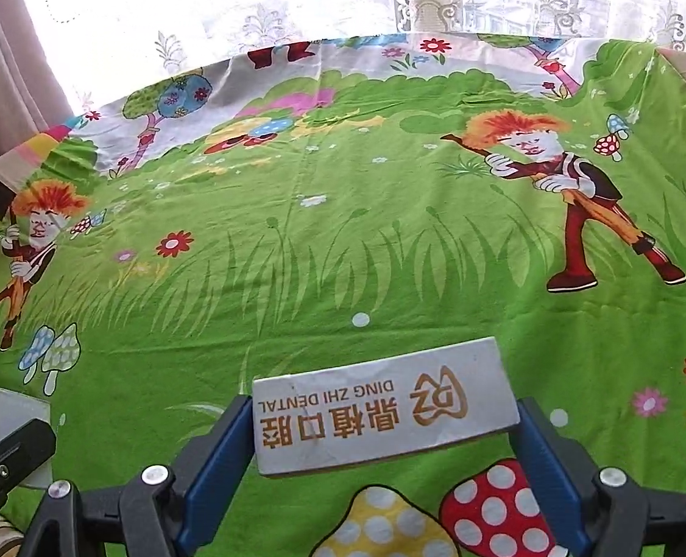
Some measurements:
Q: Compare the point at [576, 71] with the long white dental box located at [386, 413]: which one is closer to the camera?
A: the long white dental box located at [386, 413]
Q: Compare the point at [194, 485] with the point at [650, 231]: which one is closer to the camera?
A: the point at [194, 485]
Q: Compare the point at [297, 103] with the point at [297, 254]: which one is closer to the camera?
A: the point at [297, 254]
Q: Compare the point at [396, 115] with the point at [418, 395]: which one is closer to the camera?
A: the point at [418, 395]
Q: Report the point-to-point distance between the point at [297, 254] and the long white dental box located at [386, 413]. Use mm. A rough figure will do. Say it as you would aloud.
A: one hundred seventy-three millimetres
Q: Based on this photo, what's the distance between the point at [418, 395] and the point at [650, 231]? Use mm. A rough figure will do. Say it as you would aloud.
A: two hundred fifty millimetres
